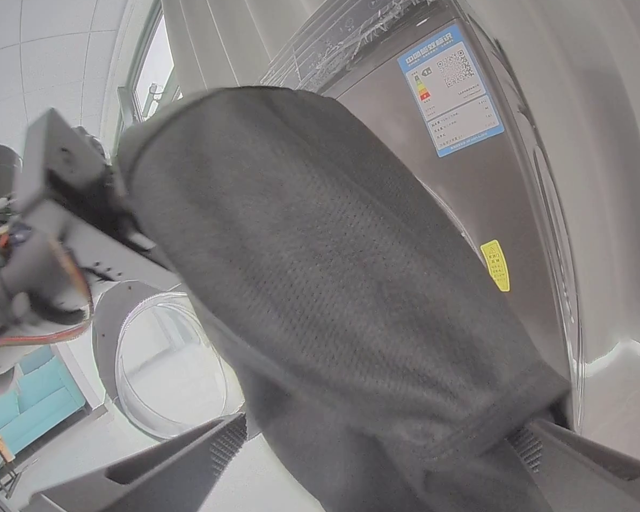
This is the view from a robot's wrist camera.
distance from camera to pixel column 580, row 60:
35.9 cm
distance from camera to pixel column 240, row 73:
97.9 cm
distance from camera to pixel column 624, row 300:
42.6 cm
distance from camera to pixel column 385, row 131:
27.6 cm
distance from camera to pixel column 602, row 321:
45.3 cm
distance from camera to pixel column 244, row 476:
74.0 cm
